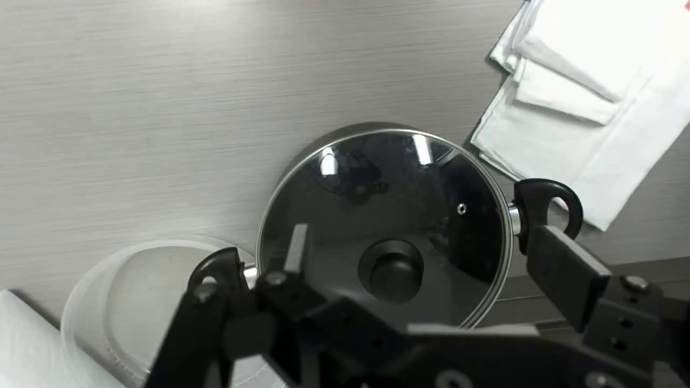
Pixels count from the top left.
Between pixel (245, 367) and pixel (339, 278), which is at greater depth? pixel (245, 367)
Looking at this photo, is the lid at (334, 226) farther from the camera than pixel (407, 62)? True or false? false
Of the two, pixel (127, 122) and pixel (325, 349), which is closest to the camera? pixel (325, 349)
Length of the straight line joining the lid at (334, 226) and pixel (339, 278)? about 5.3 centimetres
